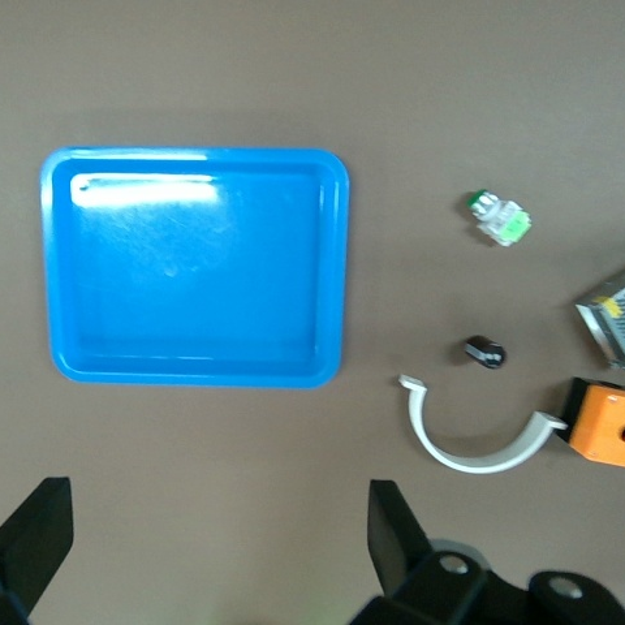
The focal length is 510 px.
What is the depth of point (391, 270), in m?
0.579
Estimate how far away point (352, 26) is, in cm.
52.7
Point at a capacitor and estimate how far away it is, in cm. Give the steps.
Position in the image: (486, 352)
Edge pixels: (464, 341), (504, 361)
Span in the image = sqrt((504 - 464)^2 + (361 - 341)^2) = 45 px
Actual span ≈ 4.7 cm
Distance = focal length * actual span / span in the image = 510 * 4.7 / 45 = 53.3 cm
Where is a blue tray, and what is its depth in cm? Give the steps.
Position in the image: (331, 280)
Edge pixels: (44, 265), (345, 269)
Span in the image = sqrt((345 - 44)^2 + (269 - 265)^2) = 301 px
Actual span ≈ 33.8 cm
Distance = focal length * actual span / span in the image = 510 * 33.8 / 301 = 57.3 cm
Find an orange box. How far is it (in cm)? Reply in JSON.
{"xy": [616, 422], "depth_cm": 54.1}
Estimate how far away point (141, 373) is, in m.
0.587
